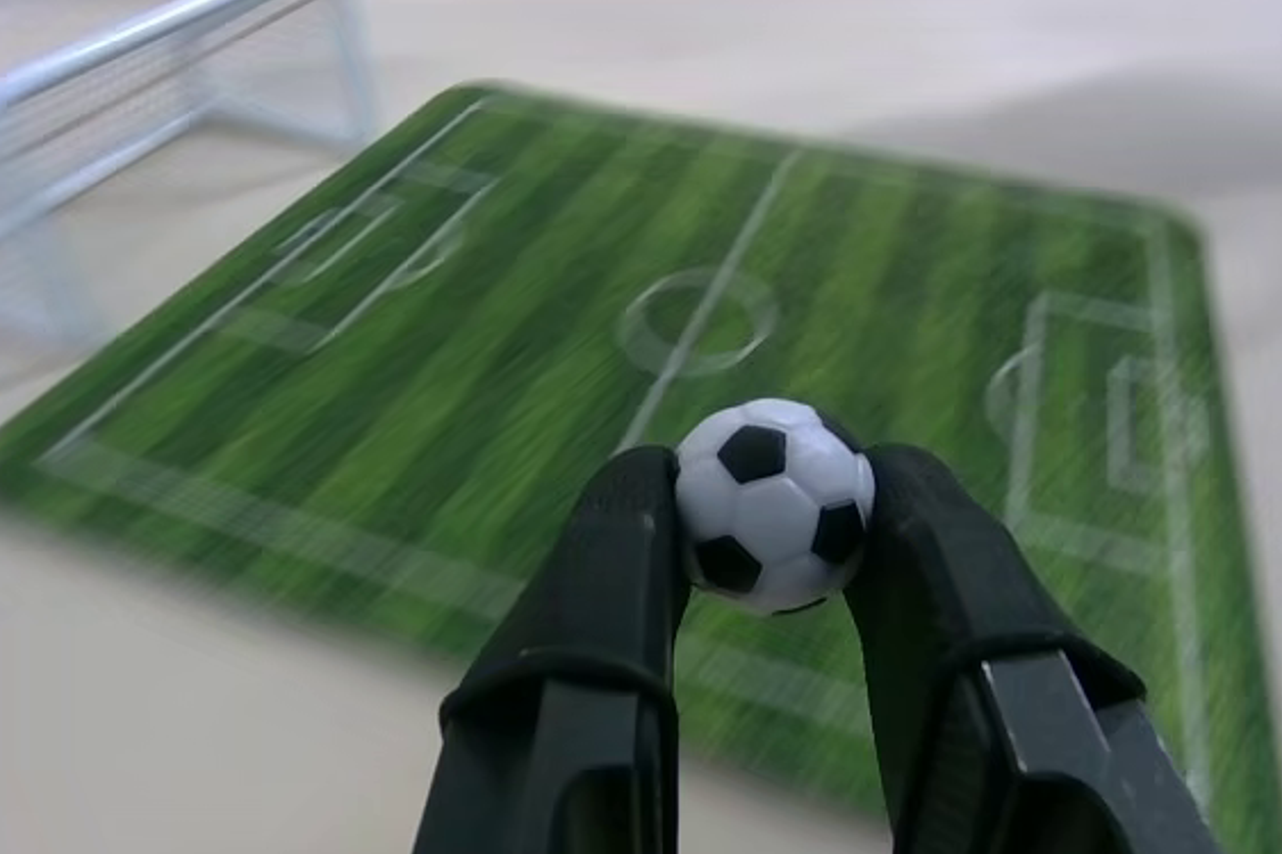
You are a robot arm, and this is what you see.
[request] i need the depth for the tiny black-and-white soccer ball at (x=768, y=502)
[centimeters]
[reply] About 8.5 cm
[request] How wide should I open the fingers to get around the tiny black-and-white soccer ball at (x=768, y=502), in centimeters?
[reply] About 1.9 cm
